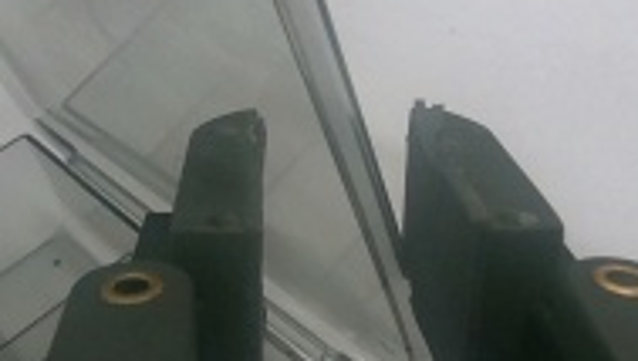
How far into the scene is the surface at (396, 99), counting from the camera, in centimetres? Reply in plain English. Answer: In camera coordinates, the surface at (396, 99) has a depth of 30.1 centimetres.
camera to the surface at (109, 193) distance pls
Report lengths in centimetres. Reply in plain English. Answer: In camera coordinates, the surface at (109, 193) has a depth of 21.6 centimetres.
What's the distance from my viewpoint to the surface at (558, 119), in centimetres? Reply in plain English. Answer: The surface at (558, 119) is at a depth of 27.5 centimetres.
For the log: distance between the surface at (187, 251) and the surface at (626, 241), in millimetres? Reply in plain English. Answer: The surface at (187, 251) and the surface at (626, 241) are 187 millimetres apart.
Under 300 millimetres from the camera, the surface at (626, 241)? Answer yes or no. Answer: yes
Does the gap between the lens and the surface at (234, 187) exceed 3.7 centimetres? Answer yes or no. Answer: yes
